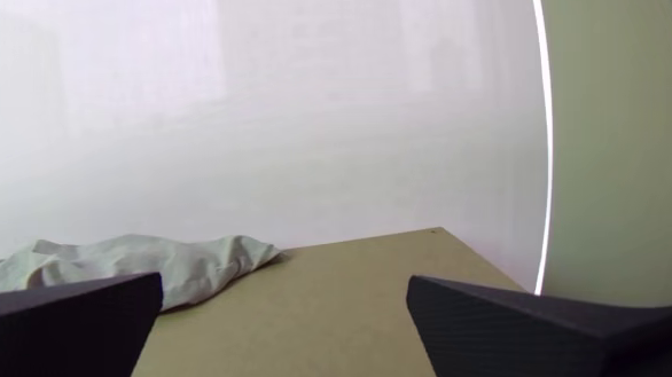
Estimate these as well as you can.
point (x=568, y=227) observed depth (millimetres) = 700
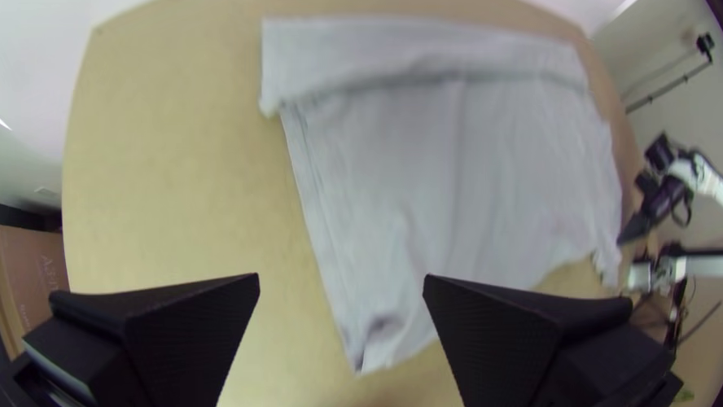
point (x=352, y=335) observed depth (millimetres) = 246
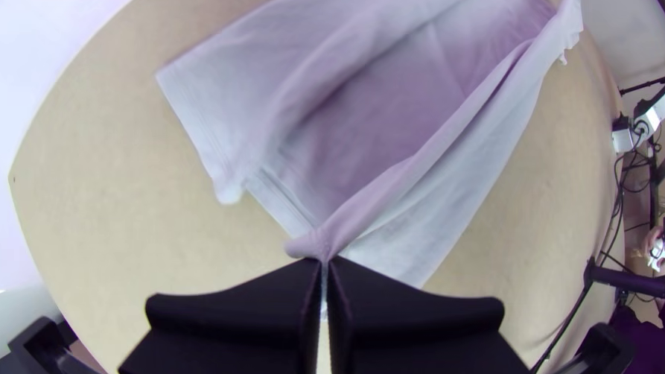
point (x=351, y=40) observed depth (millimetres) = 197
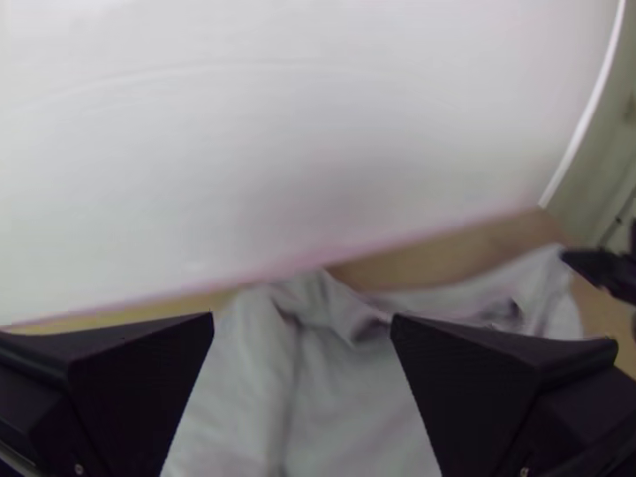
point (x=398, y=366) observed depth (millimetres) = 272
